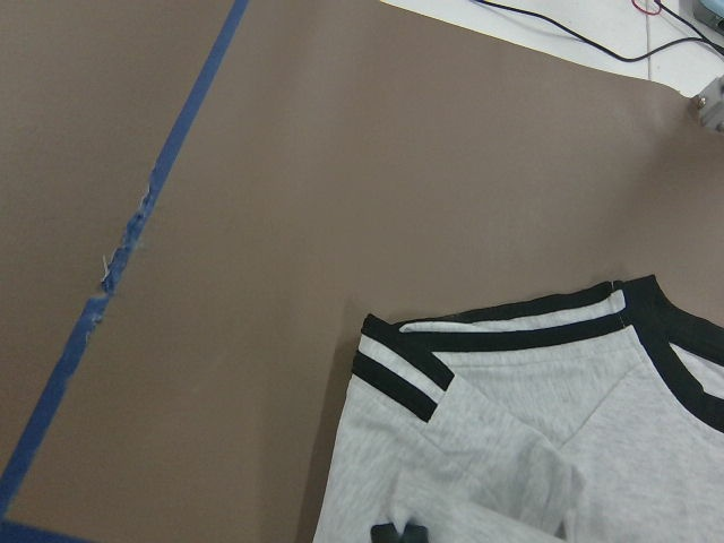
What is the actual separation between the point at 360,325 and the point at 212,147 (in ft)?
0.485

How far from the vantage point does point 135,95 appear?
340mm

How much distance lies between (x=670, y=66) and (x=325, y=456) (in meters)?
0.607

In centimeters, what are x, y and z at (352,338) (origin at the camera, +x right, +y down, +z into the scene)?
(-0.6, 3.7, 30.1)

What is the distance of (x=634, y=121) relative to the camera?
16.15 inches

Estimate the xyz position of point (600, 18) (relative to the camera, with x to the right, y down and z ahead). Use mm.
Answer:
(281, -303, 621)

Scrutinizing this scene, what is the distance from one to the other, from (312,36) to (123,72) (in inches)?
5.28

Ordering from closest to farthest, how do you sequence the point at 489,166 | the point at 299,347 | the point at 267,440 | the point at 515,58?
the point at 267,440, the point at 299,347, the point at 489,166, the point at 515,58

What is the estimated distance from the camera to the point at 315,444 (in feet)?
0.899

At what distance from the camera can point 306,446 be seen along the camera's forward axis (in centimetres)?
27.3

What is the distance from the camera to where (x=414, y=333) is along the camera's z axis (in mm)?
301

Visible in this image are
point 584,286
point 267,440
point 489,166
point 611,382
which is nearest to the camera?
point 267,440

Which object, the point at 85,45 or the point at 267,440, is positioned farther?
the point at 85,45

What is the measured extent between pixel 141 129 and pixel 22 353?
0.150 metres

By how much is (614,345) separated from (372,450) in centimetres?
16.8

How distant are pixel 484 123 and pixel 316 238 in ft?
0.519

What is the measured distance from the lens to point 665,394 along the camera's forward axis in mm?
318

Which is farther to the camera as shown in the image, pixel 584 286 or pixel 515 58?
pixel 515 58

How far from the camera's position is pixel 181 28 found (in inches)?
14.52

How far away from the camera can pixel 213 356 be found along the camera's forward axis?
0.927 ft

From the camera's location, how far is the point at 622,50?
1.986 feet

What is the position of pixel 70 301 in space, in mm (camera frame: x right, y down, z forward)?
(-156, 14, 282)
